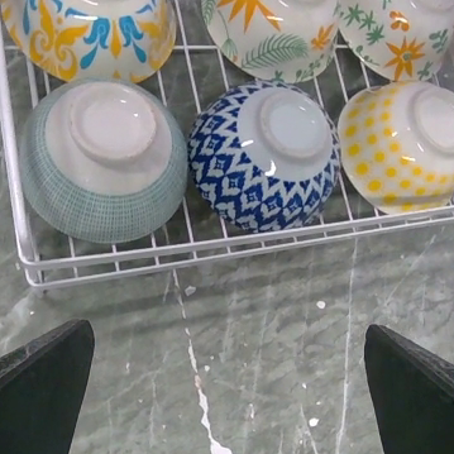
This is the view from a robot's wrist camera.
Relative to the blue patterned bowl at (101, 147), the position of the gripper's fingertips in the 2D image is lower.
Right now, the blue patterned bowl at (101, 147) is 171 mm from the gripper tips.
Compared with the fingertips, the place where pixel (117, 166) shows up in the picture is higher.
